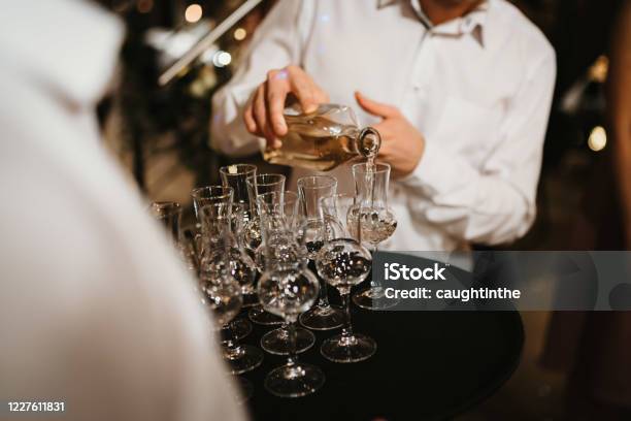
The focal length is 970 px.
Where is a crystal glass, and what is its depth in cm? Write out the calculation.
Pixel: (342, 277)
Edge pixels: (338, 194), (351, 361)
Size in the image = sqrt((351 - 338)^2 + (361 - 194)^2) = 168 px
Actual size ≈ 17.2 cm
Distance = focal length * actual size / size in the image = 970 * 17.2 / 168 = 99.3 cm
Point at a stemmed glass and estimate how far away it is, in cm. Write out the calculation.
Pixel: (290, 303)
Edge pixels: (269, 221), (296, 396)
Size in the image = sqrt((296 - 269)^2 + (396 - 221)^2) = 177 px
Actual size ≈ 16.9 cm
Distance = focal length * actual size / size in the image = 970 * 16.9 / 177 = 92.6 cm
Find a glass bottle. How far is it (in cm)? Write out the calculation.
Pixel: (323, 138)
Edge pixels: (263, 153), (378, 133)
Size in the image = sqrt((378 - 263)^2 + (153 - 133)^2) = 117 px
Actual size ≈ 14.0 cm
Distance = focal length * actual size / size in the image = 970 * 14.0 / 117 = 116.1 cm
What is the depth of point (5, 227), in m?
0.636
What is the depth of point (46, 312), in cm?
64.6
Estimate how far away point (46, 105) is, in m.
0.643
